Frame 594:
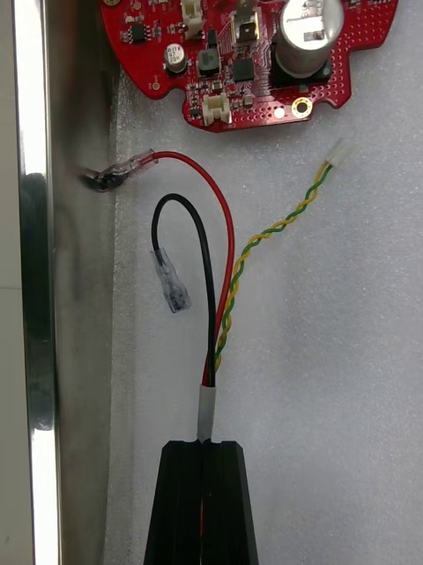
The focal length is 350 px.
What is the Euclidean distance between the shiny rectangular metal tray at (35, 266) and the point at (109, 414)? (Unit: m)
The vector from the shiny rectangular metal tray at (35, 266) to the point at (109, 414) has a length of 0.065 m.
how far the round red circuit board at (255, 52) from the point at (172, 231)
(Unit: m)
The direct distance between the round red circuit board at (255, 52) and the point at (172, 231) works out to 0.062 m.
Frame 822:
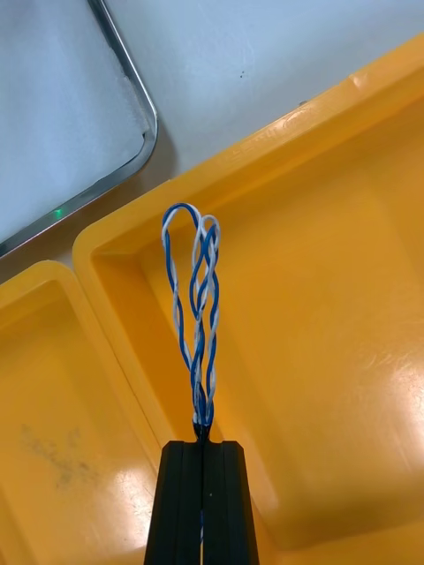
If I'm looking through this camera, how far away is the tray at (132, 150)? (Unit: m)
From the viewpoint of this photo, the tray at (132, 150) is 0.288 m away.
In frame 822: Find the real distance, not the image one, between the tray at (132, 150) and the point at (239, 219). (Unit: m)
The Euclidean distance from the tray at (132, 150) to the point at (239, 219) measures 0.106 m.
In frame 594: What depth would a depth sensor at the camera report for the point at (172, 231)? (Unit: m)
The point at (172, 231) lies at roughly 0.125 m from the camera.
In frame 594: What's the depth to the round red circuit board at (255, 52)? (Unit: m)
Looking through the camera, the round red circuit board at (255, 52) is about 0.105 m away.
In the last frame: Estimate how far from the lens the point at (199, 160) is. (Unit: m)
Seen from the camera, the point at (199, 160) lies at a depth of 0.286 m.
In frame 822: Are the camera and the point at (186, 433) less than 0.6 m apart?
yes
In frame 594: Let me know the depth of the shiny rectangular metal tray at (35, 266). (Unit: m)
The range from the camera to the shiny rectangular metal tray at (35, 266) is 0.107 m.
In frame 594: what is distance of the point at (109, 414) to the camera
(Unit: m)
The distance between the camera and the point at (109, 414) comes out to 0.136 m.
